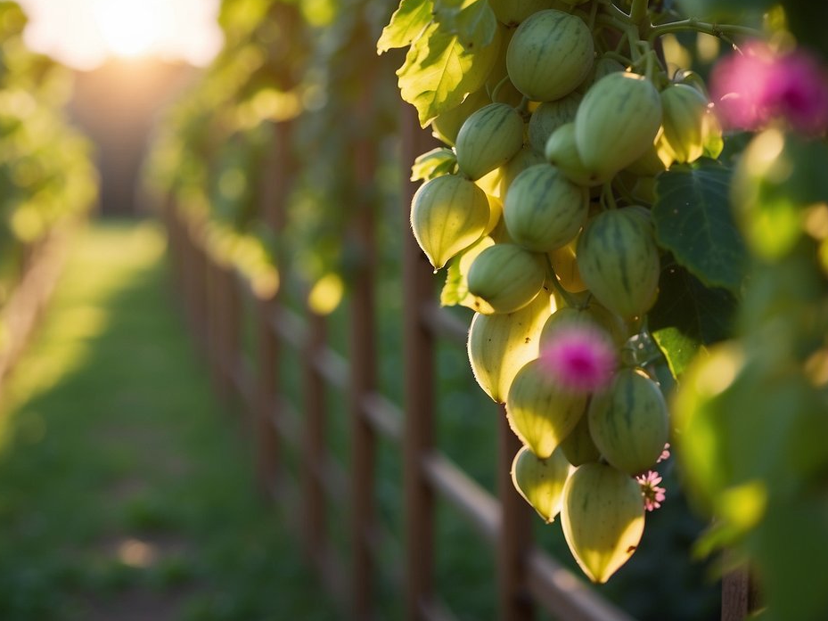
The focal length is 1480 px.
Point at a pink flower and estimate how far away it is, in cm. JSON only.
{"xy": [579, 355], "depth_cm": 98.6}
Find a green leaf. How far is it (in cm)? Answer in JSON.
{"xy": [700, 223], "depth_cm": 96.8}
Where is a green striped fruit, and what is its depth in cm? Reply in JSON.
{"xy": [602, 518], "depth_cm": 104.5}
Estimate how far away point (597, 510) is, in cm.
104.6
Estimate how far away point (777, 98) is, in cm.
78.1
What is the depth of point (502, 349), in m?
1.077
